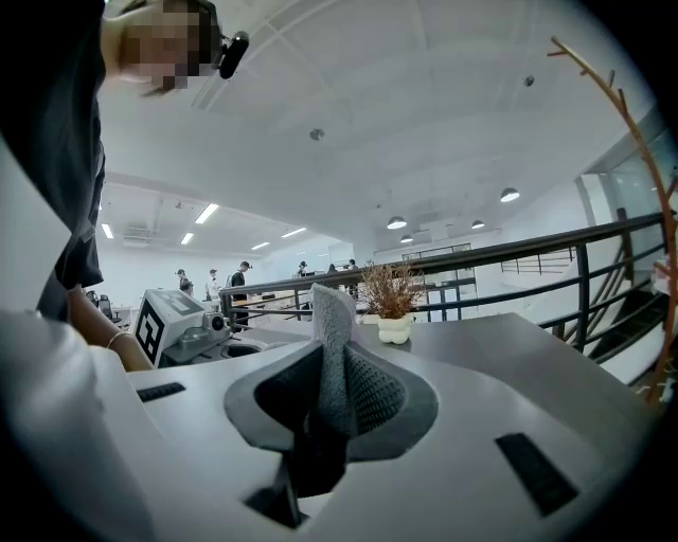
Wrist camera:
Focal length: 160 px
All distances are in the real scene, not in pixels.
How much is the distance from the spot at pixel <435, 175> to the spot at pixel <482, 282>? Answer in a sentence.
The distance separating the spot at pixel <435, 175> and the spot at pixel <482, 282> is roughly 529 centimeters.

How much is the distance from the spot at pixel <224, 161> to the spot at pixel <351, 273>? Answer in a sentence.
The distance separating the spot at pixel <224, 161> and the spot at pixel <351, 273> is roughly 237 centimeters.

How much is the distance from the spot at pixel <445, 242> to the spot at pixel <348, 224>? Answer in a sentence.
The distance separating the spot at pixel <445, 242> and the spot at pixel <348, 224> is roughly 454 centimeters.

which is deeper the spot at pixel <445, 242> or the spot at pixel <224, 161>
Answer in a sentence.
In terms of distance to the camera, between the spot at pixel <445, 242> and the spot at pixel <224, 161> the larger belongs to the spot at pixel <445, 242>.

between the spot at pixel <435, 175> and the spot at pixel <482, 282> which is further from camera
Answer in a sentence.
Out of the spot at pixel <435, 175> and the spot at pixel <482, 282>, the one further from the camera is the spot at pixel <482, 282>.

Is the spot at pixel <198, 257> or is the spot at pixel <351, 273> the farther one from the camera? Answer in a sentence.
Of the spot at pixel <198, 257> and the spot at pixel <351, 273>, the camera is farther from the spot at pixel <198, 257>.

